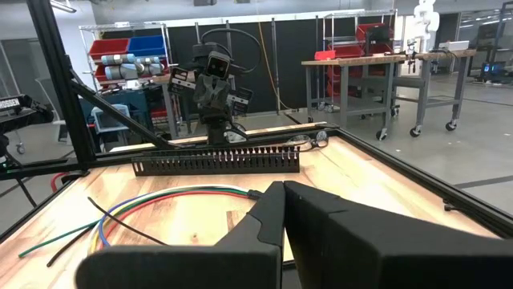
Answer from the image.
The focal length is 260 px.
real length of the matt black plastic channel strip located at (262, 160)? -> 40.6 cm
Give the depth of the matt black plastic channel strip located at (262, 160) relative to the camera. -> 58.9 cm
